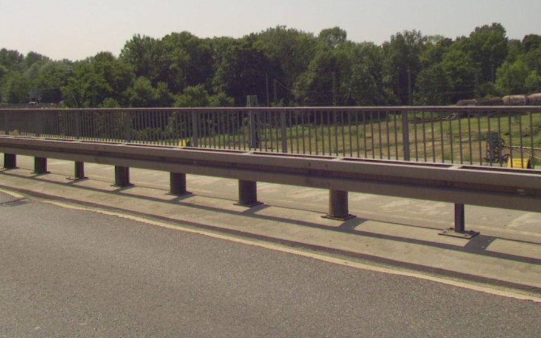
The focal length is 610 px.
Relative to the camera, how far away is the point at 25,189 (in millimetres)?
10133

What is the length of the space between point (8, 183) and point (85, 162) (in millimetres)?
2489

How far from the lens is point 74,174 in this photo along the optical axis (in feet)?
32.9

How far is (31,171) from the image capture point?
40.8 ft

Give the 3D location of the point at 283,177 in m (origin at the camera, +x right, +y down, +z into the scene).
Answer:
(0.13, 0.08, 6.72)

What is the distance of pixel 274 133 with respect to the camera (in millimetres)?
10475

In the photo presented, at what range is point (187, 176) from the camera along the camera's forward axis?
7642 mm

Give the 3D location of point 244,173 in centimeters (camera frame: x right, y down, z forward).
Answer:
(-30, 5, 709)

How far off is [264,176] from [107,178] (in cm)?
481

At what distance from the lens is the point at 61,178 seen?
11111mm

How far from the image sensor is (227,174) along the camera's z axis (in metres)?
7.25

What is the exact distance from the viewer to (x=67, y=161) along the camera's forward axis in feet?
31.4

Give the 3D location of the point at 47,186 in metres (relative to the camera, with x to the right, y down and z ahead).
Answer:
(-3.76, 0.28, 10.20)

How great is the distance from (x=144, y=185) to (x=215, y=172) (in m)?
2.75

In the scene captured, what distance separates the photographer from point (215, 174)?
24.2 feet
